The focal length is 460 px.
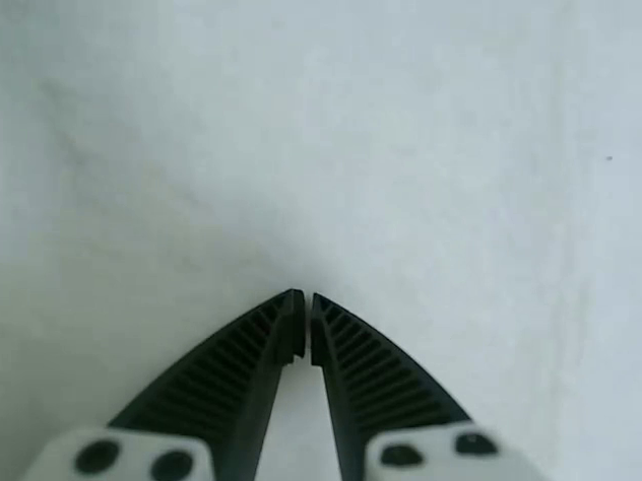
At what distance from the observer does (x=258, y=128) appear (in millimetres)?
122

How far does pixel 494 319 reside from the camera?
0.129 m

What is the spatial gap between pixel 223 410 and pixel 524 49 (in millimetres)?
112

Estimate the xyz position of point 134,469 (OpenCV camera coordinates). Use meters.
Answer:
(-0.028, 0.034, 0.069)

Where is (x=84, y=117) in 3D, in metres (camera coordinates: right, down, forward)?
(-0.063, -0.033, 0.122)

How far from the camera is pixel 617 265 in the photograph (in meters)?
0.130

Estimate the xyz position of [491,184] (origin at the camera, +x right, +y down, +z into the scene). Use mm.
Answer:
(46, -15, 125)

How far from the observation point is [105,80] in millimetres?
119

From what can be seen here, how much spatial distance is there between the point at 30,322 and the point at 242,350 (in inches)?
2.80

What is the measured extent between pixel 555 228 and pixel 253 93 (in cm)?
8.9

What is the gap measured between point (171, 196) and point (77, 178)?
26 millimetres

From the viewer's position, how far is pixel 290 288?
0.425ft

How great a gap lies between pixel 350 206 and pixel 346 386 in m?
0.050

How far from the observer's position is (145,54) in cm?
11.8

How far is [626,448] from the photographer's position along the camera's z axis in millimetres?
139

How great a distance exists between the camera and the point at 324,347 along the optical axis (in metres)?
0.110

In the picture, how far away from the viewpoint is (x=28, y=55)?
0.386 feet

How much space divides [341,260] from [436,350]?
3.7 cm
